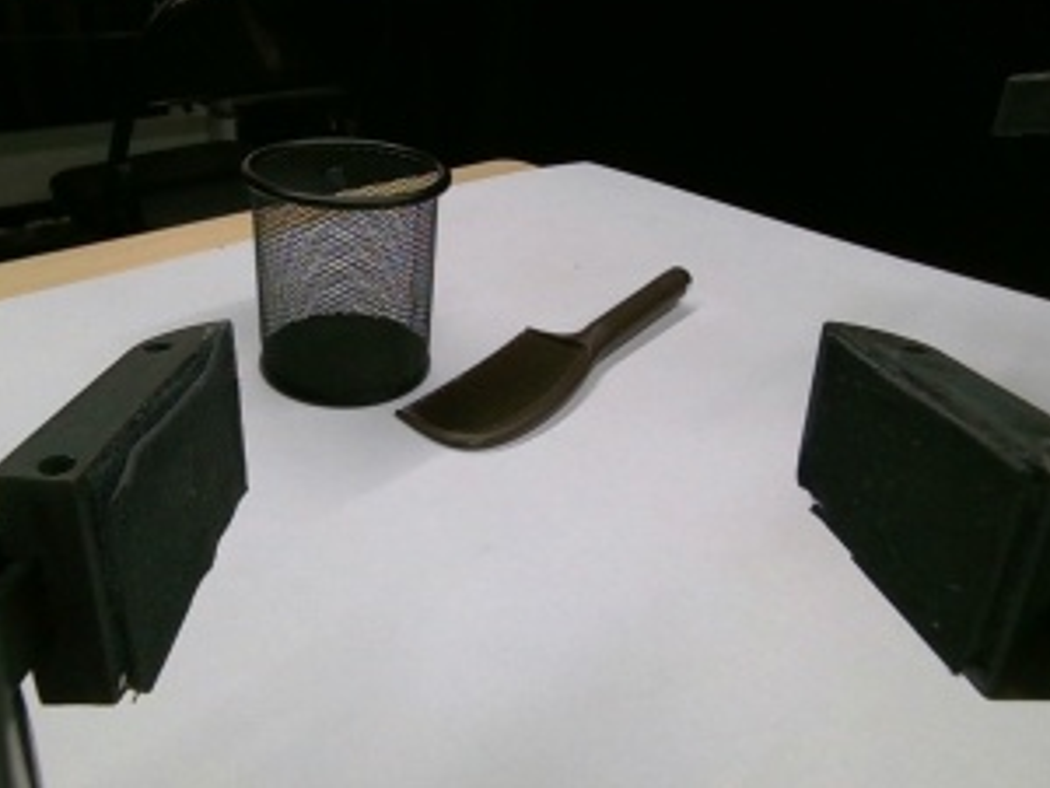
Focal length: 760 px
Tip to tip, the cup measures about 12.7 cm.
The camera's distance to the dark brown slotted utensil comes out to 34.8 cm.
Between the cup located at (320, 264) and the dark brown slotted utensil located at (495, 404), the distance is 10.1 cm.
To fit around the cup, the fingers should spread 7.5 cm.
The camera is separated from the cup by 31.0 cm.
